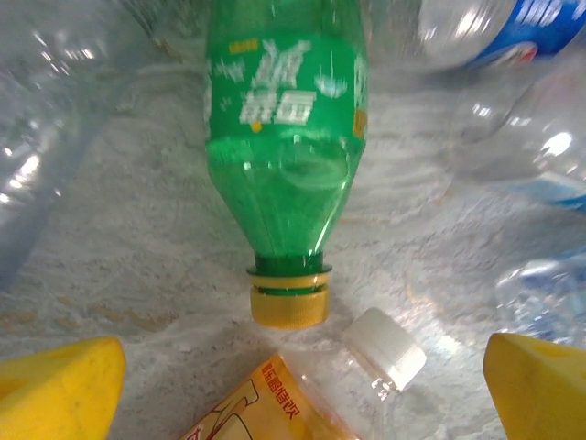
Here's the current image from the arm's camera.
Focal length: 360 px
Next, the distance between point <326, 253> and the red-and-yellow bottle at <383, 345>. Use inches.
around 1.9 inches
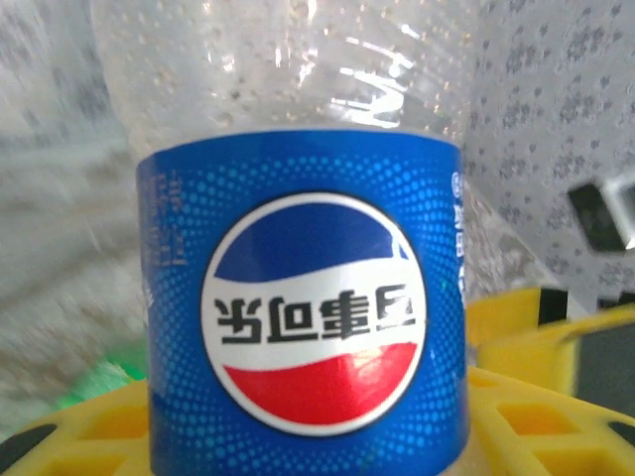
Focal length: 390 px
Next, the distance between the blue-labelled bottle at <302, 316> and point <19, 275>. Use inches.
around 14.2 inches
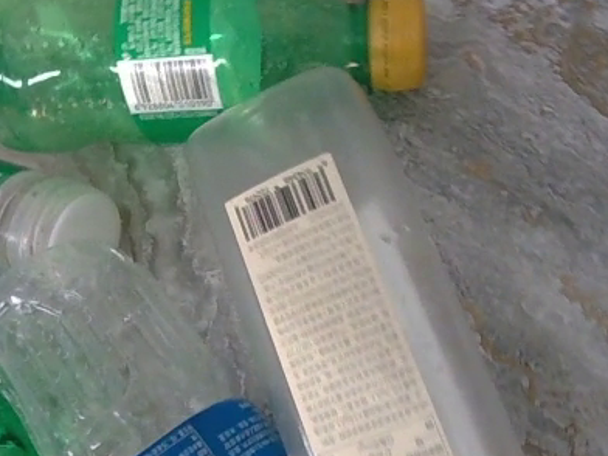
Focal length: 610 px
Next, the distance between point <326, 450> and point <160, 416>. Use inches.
around 2.0 inches
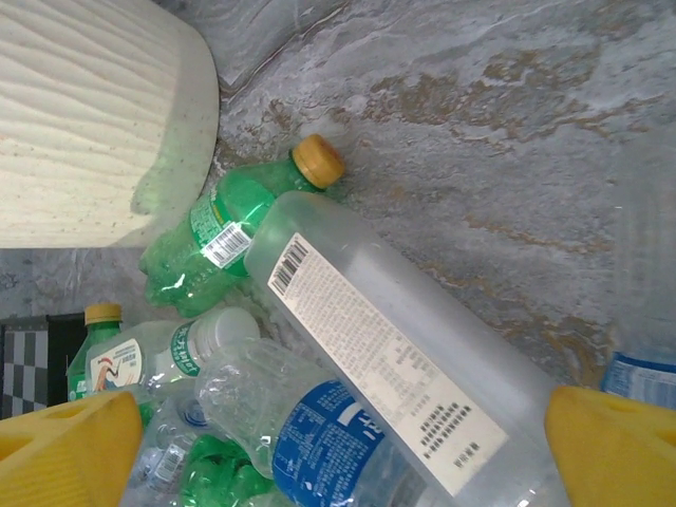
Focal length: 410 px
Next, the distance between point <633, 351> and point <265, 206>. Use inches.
around 7.4 inches
